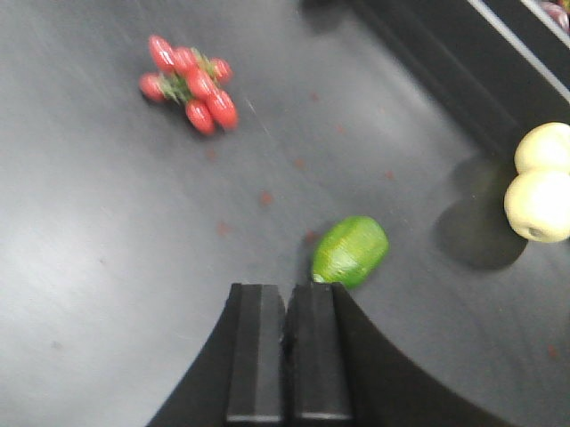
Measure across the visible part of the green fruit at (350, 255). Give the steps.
Actual span ≈ 4.9 cm
Opposite edges: (325, 234), (369, 272)
Apparent span = √((369 − 325)² + (272 − 234)²) = 58 px
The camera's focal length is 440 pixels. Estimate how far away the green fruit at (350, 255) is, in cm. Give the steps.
Distance = focal length × actual span ÷ apparent span = 440 × 4.9 ÷ 58 = 37.2 cm
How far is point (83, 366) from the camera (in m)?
0.291
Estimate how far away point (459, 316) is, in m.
0.438
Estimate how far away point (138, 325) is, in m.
0.317
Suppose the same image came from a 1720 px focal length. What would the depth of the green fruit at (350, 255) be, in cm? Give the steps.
Distance = focal length × actual span ÷ apparent span = 1720 × 4.9 ÷ 58 = 145.3 cm
